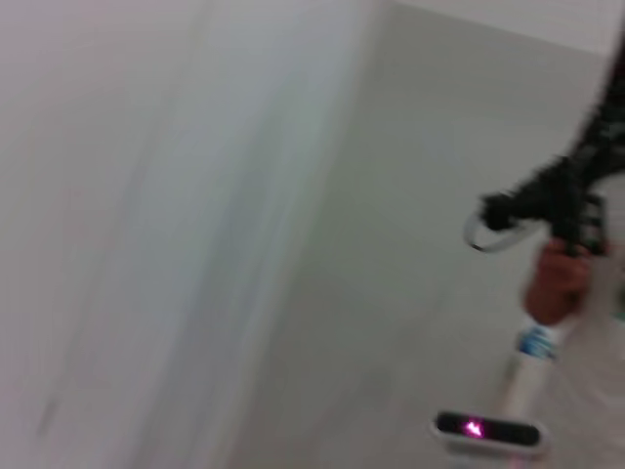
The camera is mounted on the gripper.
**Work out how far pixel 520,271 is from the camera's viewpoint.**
roughly 170.0 centimeters

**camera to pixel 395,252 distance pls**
roughly 169.3 centimeters

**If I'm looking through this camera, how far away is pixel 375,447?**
roughly 163.0 centimeters

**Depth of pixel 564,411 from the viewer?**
roughly 100.1 centimeters

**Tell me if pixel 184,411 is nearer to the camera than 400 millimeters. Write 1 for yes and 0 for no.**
0

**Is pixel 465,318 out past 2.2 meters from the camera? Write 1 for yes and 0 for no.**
0

